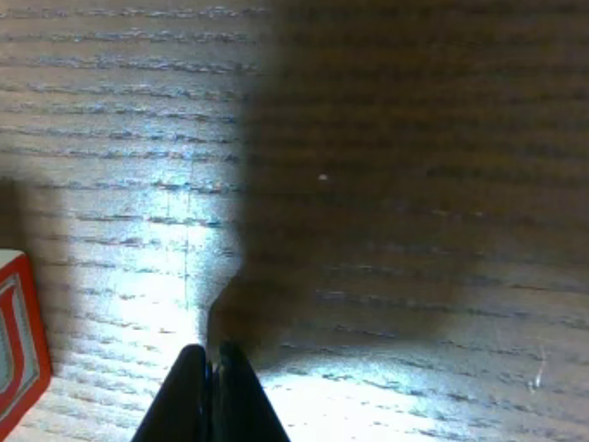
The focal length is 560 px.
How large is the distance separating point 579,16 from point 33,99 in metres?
0.08

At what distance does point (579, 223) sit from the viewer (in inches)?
3.34

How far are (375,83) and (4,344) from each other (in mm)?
75

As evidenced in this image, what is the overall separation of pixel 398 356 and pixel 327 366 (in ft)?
0.04

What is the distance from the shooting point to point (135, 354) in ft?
0.34

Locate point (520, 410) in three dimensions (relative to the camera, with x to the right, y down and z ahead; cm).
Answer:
(3.5, 2.9, 9.7)

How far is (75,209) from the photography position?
0.308 feet

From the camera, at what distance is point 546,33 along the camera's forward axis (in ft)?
0.25

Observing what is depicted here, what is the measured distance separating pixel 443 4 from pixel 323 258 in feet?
0.13

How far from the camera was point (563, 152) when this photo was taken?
8.1 cm

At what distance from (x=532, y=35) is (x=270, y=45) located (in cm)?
3.4

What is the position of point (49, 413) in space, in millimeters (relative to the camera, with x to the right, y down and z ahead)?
(-51, 40, 112)

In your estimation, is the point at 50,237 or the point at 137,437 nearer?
the point at 137,437

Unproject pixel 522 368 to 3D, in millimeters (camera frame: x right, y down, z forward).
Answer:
(34, 22, 94)

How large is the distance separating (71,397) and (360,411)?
0.06m

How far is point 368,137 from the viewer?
8.4 centimetres

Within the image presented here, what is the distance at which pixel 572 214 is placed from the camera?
84mm

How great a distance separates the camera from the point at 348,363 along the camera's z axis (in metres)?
0.10

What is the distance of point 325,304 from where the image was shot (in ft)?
0.31

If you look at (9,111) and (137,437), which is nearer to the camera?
(137,437)
